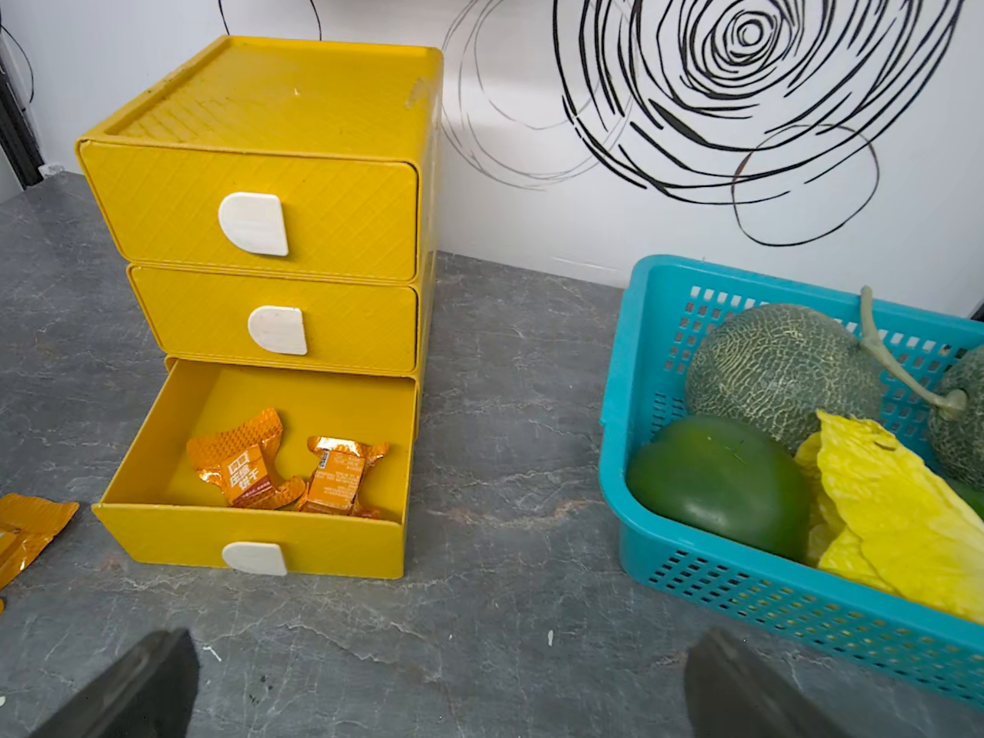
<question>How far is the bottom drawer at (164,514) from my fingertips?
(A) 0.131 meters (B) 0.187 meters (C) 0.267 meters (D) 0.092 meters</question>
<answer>(C) 0.267 meters</answer>
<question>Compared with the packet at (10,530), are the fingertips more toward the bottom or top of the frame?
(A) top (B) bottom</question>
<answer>(B) bottom</answer>
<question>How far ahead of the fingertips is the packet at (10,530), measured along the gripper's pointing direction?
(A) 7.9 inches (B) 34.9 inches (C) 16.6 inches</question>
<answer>(A) 7.9 inches</answer>
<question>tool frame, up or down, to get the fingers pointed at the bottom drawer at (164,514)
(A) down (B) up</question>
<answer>(A) down</answer>
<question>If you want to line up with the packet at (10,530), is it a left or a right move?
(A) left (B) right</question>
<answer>(A) left</answer>
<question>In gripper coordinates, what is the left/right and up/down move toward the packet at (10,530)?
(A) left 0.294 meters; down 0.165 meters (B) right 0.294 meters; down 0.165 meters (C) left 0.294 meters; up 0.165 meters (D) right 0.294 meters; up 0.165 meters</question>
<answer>(A) left 0.294 meters; down 0.165 meters</answer>
